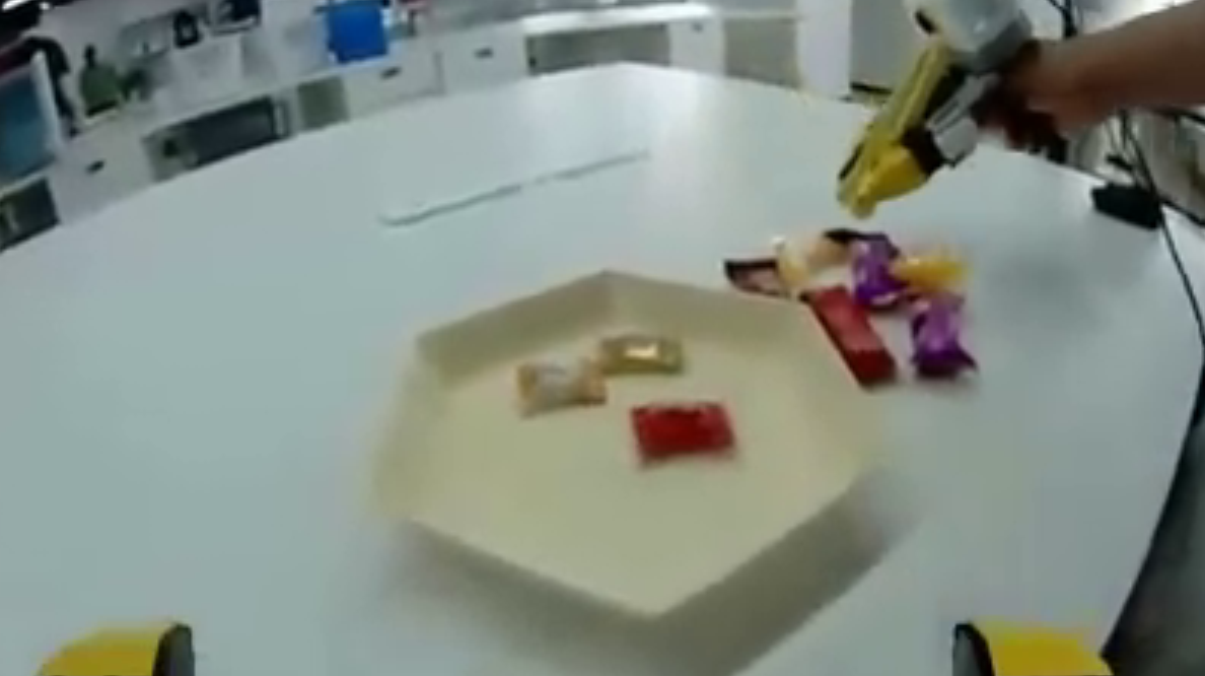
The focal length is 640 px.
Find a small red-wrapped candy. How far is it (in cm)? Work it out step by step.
Pixel: (674, 430)
Edge pixels: (636, 435), (730, 422)
Size in the image = √((730 - 636)² + (435 - 422)²) = 95 px
Real size ≈ 4.2 cm
Depth = focal length × real size / size in the image = 640 × 4.2 / 95 = 28.3 cm
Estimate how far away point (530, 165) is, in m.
0.667
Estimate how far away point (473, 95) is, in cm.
109.0
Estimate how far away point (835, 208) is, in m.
0.512
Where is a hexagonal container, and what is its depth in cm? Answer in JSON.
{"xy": [552, 497], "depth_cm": 25.6}
